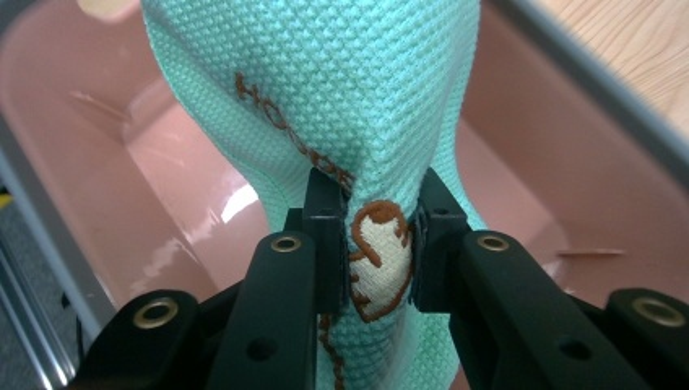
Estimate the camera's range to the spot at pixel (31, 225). approx. 5.0 inches
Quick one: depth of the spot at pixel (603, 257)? approx. 6.7 inches
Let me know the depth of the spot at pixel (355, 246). approx. 3.3 inches
